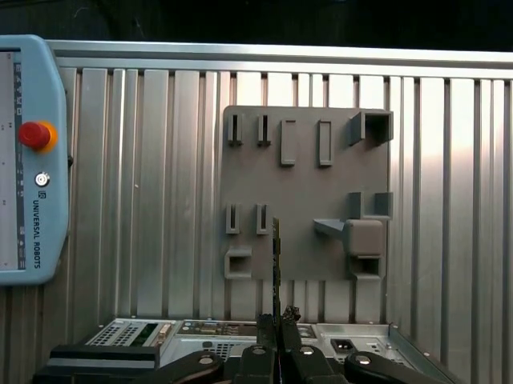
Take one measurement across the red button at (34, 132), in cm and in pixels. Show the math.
Real span ~ 2.7 cm
Edge pixels: (28, 146), (39, 124)
Apparent span = sqrt((39 - 28)**2 + (146 - 124)**2) = 25 px
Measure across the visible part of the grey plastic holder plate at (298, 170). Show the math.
Real span ~ 21.4 cm
Edge pixels: (302, 279), (306, 108)
Apparent span = sqrt((306 - 302)**2 + (279 - 108)**2) = 171 px
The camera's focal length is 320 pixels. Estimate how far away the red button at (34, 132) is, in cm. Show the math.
Depth = focal length * real span / apparent span = 320 * 2.7 / 25 = 34.6 cm
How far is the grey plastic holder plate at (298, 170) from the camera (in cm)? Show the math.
Depth = focal length * real span / apparent span = 320 * 21.4 / 171 = 40.0 cm
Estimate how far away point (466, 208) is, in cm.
40.4
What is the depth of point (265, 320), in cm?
15.7
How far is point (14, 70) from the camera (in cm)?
36.8
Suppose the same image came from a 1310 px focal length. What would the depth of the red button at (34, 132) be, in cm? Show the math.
Depth = focal length * real span / apparent span = 1310 * 2.7 / 25 = 141.5 cm
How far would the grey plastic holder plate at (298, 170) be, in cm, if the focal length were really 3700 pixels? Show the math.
Depth = focal length * real span / apparent span = 3700 * 21.4 / 171 = 463.0 cm
